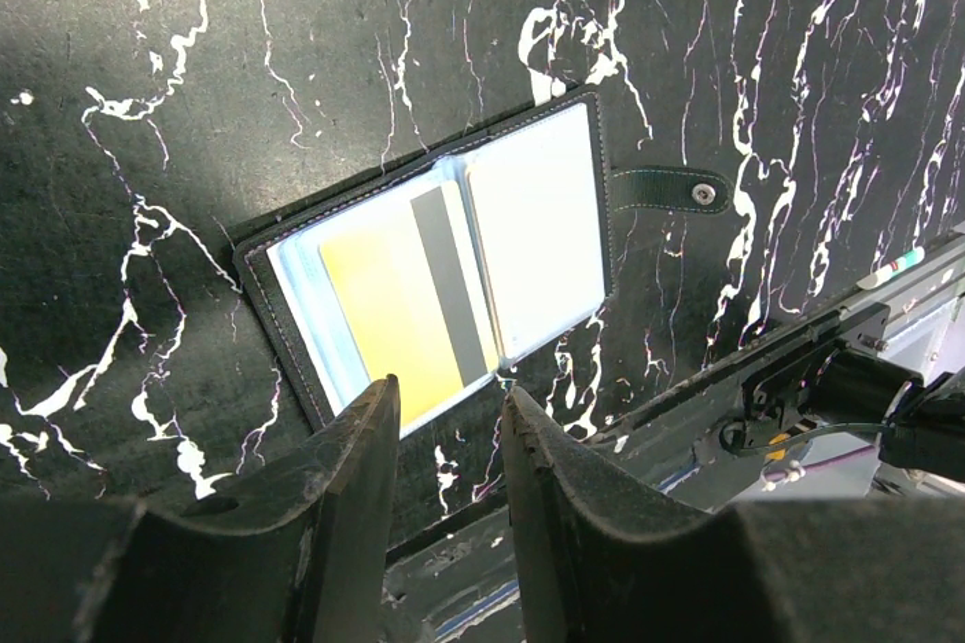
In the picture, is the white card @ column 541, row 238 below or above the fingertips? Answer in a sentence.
The white card @ column 541, row 238 appears above the fingertips in the picture.
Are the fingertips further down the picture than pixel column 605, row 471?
No.
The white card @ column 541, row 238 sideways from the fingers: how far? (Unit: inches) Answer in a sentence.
The left-right offset of the white card @ column 541, row 238 with respect to the end effector is 1.5 inches to the right.
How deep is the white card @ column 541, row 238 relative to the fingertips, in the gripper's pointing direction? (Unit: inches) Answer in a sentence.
The white card @ column 541, row 238 lies ahead of the gripper tips, along the gripper axis, by 3.8 inches.
